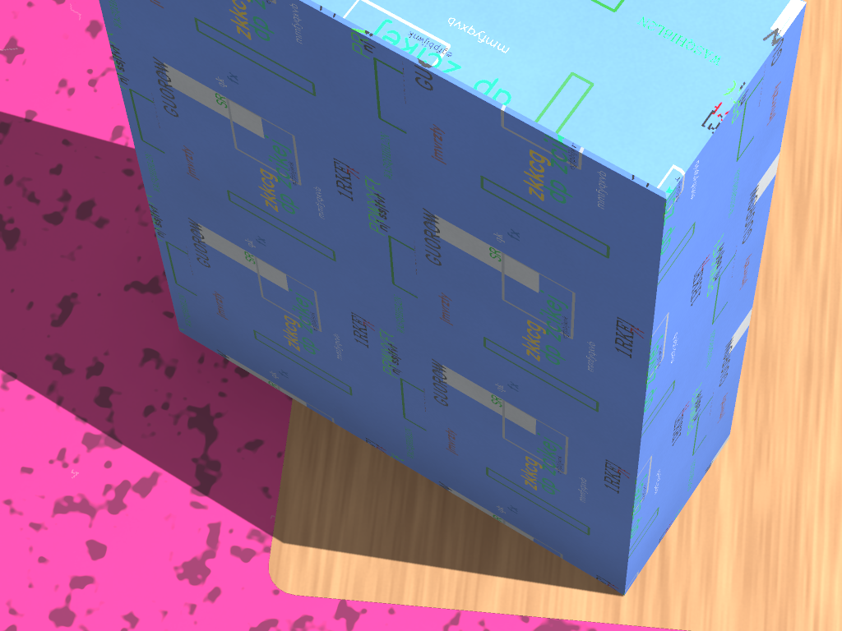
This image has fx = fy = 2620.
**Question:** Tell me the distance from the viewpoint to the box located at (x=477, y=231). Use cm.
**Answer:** 56.6

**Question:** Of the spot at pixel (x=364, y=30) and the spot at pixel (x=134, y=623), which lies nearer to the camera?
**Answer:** spot at pixel (x=364, y=30)

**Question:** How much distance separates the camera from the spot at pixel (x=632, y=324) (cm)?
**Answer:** 55.8

